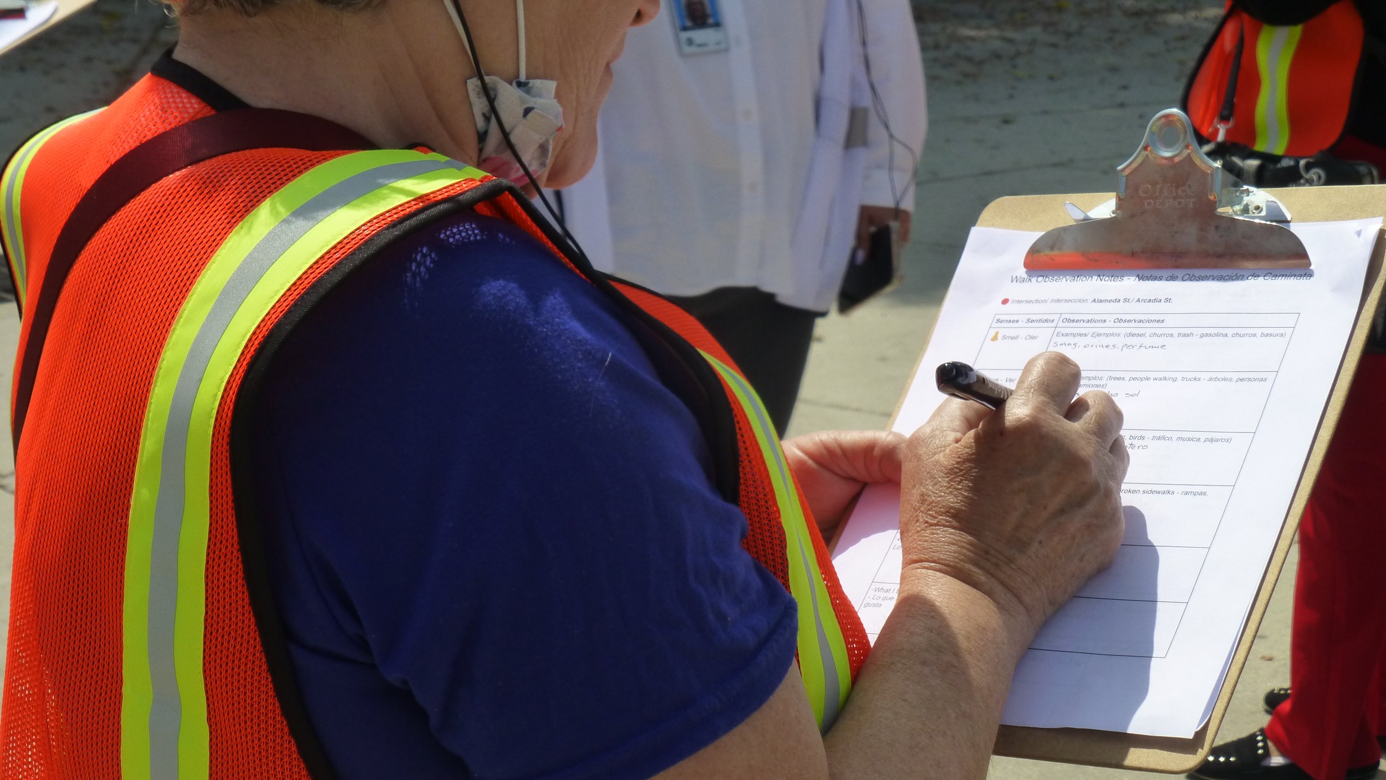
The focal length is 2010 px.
1. how long is the metal clipboard clip
Roughly 0.5 feet.
2. how far away is the black cell phone in hand at <871, 269> from the metal clipboard clip at <1173, 217>
Roughly 2.5 feet.
3. In terms of depth, which comes first from the camera: the black cell phone in hand or the metal clipboard clip?
The metal clipboard clip.
